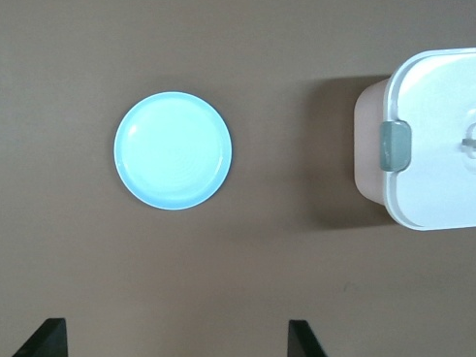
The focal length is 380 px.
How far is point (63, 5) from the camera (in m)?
0.564
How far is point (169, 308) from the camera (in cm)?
65.3
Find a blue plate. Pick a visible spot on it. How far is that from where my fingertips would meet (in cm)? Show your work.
Where the fingertips would meet: at (177, 341), depth ≈ 16.4 cm
Blue plate: at (173, 146), depth ≈ 60.7 cm
Ahead = object depth − fingertip depth = 60.7 − 16.4 = 44.3 cm
Right of the fingertips ≈ -3.4 cm
Down from the fingertips ≈ -14.6 cm
Straight-line distance = √(ahead² + right² + down²) = √(44.3² + (-3.4)² + (-14.6)²) = 46.8 cm
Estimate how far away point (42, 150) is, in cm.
59.3
